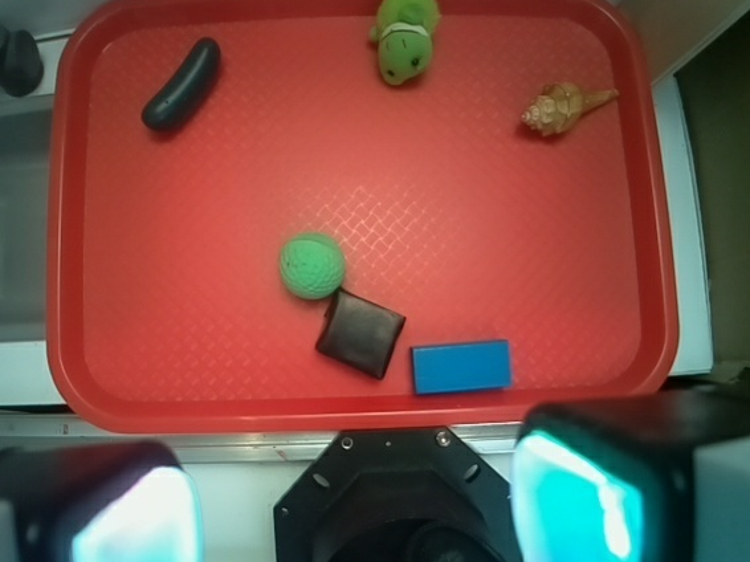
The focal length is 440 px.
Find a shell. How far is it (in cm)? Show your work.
Position in the image: (565, 109)
Edges: (554, 84), (578, 119)
Apparent size = √((578 - 554)² + (119 - 84)²) = 42 px
Actual size ≈ 2.7 cm
Distance = focal length · actual size / apparent size = 440 · 2.7 / 42 = 28.3 cm
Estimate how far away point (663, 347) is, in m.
0.27
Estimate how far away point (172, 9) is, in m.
0.29
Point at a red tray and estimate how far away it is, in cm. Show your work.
Position in the image: (355, 403)
Edges: (49, 211), (667, 211)
Apparent size = 667 - 49 = 618 px
Actual size ≈ 40.4 cm
Distance = focal length · actual size / apparent size = 440 · 40.4 / 618 = 28.8 cm
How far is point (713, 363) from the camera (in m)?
0.29
